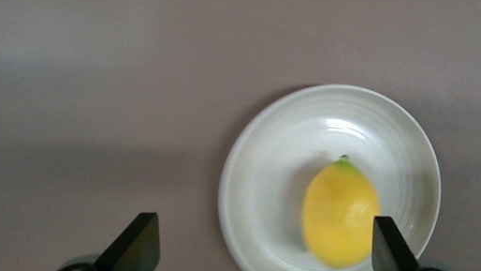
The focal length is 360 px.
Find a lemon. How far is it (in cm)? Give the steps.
Position in the image: (341, 213)
Edges: (326, 264), (353, 165)
Size in pixels = √((353 - 326)² + (264 - 165)²) = 103 px
True size ≈ 8.1 cm
Depth = focal length · true size / size in pixels = 360 · 8.1 / 103 = 28.3 cm
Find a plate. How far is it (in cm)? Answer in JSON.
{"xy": [267, 167], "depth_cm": 32.0}
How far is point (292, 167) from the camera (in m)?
0.325
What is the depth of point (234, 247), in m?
0.305
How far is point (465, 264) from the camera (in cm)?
36.6
